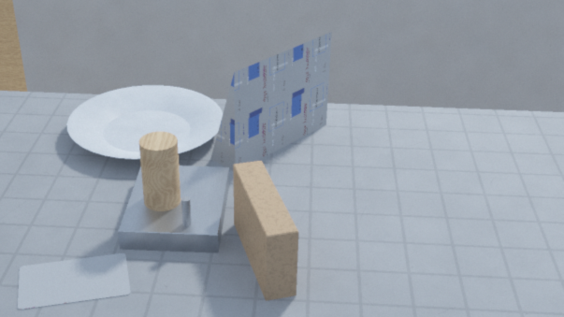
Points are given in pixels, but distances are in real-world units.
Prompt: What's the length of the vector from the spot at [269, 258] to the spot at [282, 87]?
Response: 9.4 inches.

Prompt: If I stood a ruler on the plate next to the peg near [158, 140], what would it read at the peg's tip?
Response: 2.4 inches.

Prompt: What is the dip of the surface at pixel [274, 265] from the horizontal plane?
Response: 90°.

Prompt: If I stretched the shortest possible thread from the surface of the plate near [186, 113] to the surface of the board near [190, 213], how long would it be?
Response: 0.5 inches.

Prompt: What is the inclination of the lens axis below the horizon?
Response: 31°.

